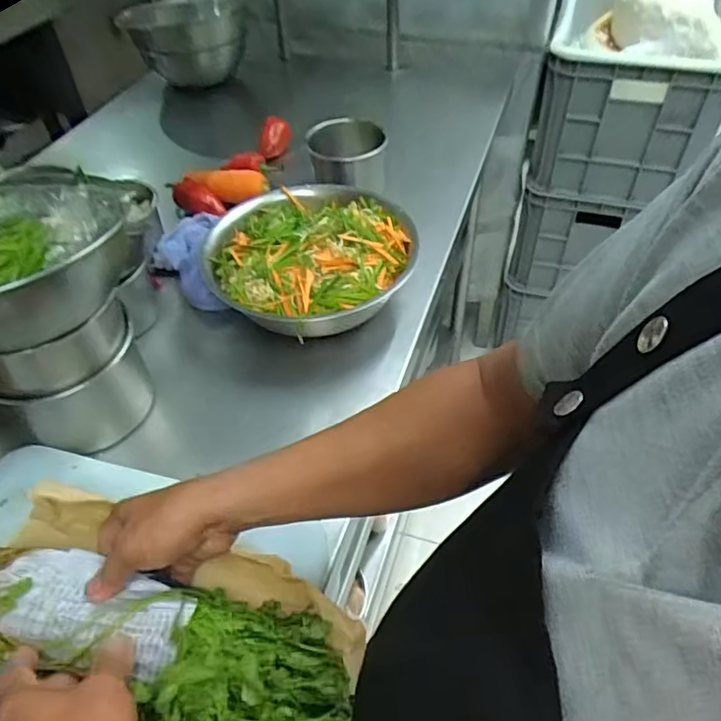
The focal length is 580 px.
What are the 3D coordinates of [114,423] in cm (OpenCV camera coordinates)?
(-25.6, 6.7, 60.9)

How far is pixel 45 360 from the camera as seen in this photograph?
0.52 meters

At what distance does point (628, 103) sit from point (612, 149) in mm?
99

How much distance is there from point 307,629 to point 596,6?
146.6 cm

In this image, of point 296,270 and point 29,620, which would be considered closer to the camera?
point 29,620

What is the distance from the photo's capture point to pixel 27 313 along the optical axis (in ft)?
1.47

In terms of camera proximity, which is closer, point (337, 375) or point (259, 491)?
point (259, 491)

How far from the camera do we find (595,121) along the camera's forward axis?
1163mm

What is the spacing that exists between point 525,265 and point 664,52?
1.695 feet

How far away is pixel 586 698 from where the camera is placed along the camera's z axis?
0.17 m

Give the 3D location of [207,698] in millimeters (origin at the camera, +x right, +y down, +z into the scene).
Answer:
(-100, 221, 371)

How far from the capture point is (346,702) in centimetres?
38.0

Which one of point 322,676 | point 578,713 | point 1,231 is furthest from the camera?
point 1,231

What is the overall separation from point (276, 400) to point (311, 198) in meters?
0.27

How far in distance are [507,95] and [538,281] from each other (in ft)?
1.49

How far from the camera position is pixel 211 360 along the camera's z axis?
0.71m

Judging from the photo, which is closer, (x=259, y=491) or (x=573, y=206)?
(x=259, y=491)

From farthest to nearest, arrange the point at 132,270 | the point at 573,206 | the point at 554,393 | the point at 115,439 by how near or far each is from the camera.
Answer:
the point at 573,206 > the point at 132,270 > the point at 115,439 > the point at 554,393

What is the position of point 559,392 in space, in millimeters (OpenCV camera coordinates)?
(92, 15, 265)

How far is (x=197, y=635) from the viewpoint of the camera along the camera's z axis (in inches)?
15.26

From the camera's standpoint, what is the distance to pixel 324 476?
1.273ft

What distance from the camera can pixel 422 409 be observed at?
395 mm

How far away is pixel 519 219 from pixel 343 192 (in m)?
0.79
